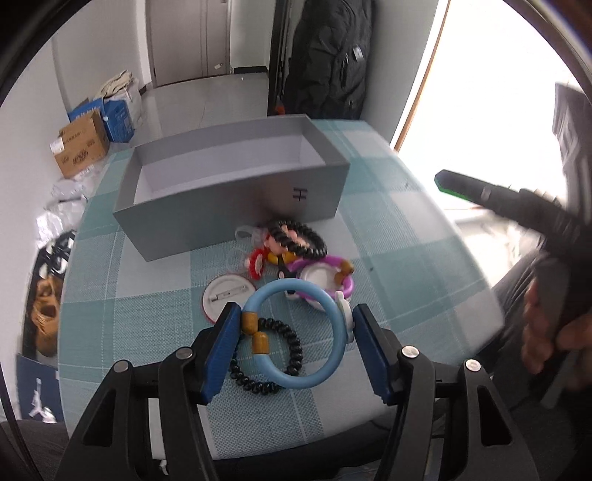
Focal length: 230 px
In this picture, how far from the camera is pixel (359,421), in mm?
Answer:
Close to 119 millimeters.
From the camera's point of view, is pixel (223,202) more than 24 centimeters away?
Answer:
No
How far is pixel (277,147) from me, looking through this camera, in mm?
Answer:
It's 233 millimeters away.
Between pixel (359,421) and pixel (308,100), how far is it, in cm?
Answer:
That's roughly 60.2 centimeters.
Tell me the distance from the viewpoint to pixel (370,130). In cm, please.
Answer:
It's roughly 33.9 centimeters from the lens.
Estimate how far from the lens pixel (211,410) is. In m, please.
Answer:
About 0.116 meters.
